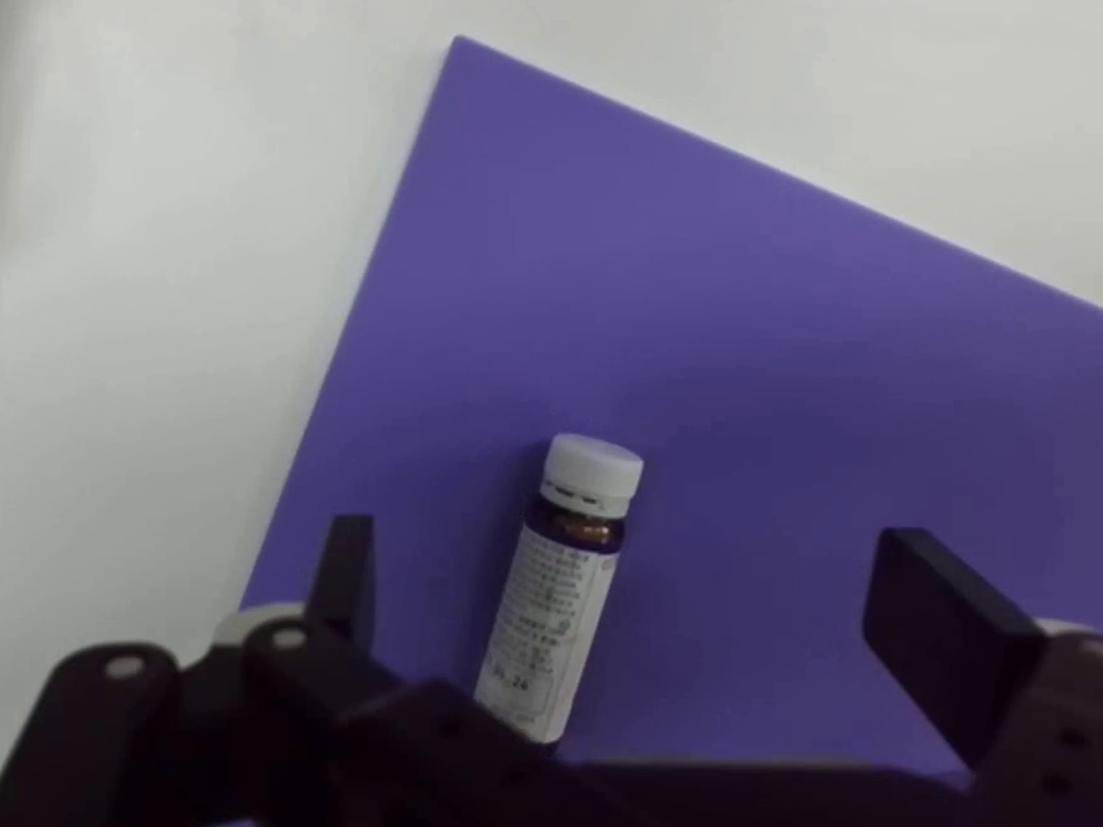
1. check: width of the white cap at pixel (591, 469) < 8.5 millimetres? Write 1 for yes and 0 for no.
0
